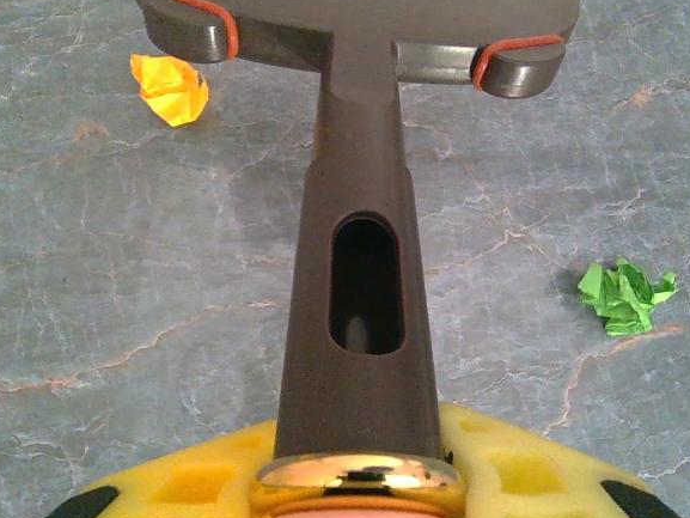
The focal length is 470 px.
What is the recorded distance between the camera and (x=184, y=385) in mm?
272

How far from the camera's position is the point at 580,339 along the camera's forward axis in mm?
305

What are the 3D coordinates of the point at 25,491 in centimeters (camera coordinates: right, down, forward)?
(-17.2, 12.5, 25.5)

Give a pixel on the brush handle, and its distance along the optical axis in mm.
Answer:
[358,267], 81 mm

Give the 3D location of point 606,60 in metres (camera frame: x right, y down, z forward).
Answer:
(0.192, -0.146, 0.338)

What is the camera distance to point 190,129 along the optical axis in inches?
11.57

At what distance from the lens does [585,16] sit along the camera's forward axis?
1.120 feet

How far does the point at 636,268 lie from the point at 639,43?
175 millimetres

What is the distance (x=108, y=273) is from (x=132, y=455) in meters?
0.104

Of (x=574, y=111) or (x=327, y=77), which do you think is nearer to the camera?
(x=327, y=77)

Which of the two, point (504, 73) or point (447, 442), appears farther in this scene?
point (504, 73)

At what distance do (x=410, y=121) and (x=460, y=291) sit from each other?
0.117 metres

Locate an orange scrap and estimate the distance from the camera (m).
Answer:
(172,87), 0.279 m

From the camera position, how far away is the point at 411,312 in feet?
0.247

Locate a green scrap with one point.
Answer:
(627, 297)

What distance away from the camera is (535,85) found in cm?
13.6

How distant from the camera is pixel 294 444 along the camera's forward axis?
64 millimetres

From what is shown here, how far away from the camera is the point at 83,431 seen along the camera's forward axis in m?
0.263

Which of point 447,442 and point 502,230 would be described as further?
point 502,230
